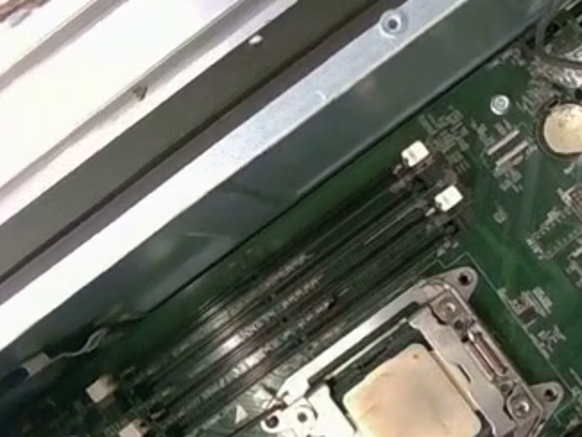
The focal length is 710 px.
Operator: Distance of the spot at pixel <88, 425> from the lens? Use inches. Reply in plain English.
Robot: The depth at the spot at pixel <88, 425> is 11.5 in.
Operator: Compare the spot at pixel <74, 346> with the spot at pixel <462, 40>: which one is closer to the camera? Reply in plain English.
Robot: Of the two, the spot at pixel <74, 346> and the spot at pixel <462, 40>, the one nearest the camera is the spot at pixel <462, 40>.
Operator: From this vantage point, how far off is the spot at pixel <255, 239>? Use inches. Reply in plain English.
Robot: Seen from the camera, the spot at pixel <255, 239> lies at a depth of 11.1 in.
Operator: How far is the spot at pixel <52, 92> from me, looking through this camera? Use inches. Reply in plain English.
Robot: The distance from the camera to the spot at pixel <52, 92> is 12.8 in.
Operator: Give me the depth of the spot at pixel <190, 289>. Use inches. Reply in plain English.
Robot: In camera coordinates, the spot at pixel <190, 289> has a depth of 11.2 in.
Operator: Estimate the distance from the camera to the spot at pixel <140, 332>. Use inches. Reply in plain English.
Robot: The range from the camera to the spot at pixel <140, 332> is 11.4 in.
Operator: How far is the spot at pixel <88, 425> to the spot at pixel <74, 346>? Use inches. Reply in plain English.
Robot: Going straight from the spot at pixel <88, 425> to the spot at pixel <74, 346> covers 1.7 in.
